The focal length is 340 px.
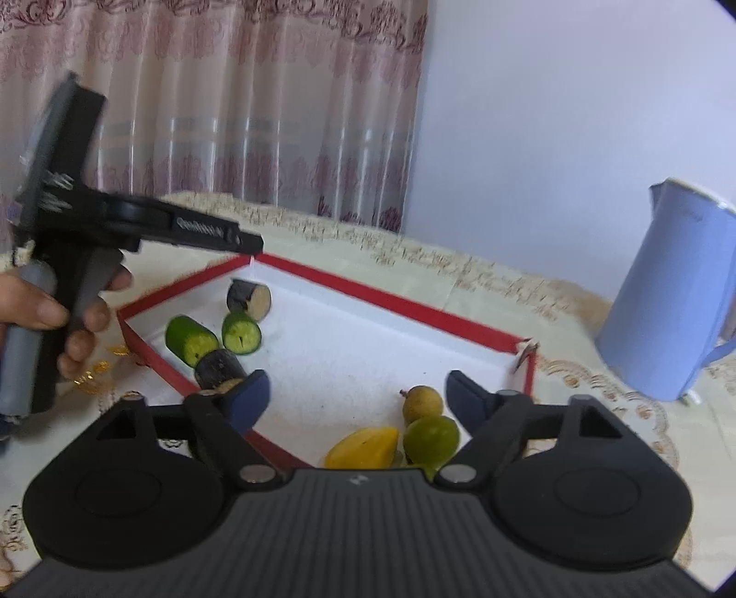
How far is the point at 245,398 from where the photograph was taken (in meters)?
0.104

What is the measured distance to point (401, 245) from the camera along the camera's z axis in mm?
548

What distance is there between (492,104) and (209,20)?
2.967ft

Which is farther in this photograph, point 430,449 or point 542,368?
point 542,368

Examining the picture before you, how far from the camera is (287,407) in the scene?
231 mm

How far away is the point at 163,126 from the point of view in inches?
29.75

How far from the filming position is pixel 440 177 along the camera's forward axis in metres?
1.185

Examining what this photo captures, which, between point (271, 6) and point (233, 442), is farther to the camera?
point (271, 6)

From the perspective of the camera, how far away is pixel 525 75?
2.690ft

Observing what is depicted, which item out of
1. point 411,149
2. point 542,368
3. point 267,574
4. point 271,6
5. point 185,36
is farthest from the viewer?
point 411,149

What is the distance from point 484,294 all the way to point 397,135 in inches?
38.84

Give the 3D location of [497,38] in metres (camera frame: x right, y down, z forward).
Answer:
(0.462, -0.843, 0.835)

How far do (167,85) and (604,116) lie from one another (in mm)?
1213

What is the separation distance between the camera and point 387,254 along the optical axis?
20.06 inches

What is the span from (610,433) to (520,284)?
457 mm

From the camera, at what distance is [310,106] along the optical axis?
0.941 m

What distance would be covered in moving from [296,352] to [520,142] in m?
0.991

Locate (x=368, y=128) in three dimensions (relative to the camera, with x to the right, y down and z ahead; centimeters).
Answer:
(3.6, -59.1, 113.6)

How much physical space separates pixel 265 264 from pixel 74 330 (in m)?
0.250

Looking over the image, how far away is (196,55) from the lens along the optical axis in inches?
27.35

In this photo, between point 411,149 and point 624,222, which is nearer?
point 624,222

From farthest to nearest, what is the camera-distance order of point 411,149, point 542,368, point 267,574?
1. point 411,149
2. point 542,368
3. point 267,574

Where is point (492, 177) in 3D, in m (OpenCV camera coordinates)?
(0.445, -0.381, 1.030)
